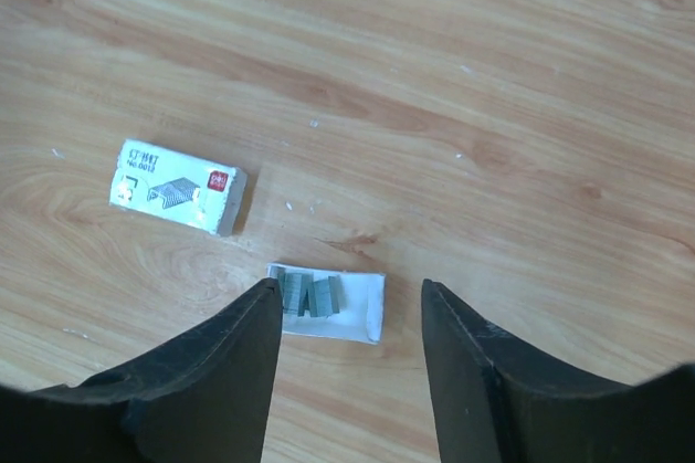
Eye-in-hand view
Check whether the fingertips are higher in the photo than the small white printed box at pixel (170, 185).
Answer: No.
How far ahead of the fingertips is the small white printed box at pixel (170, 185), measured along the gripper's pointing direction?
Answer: 0.069m.
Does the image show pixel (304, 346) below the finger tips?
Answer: Yes.
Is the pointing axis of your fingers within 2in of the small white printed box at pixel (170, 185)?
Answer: no
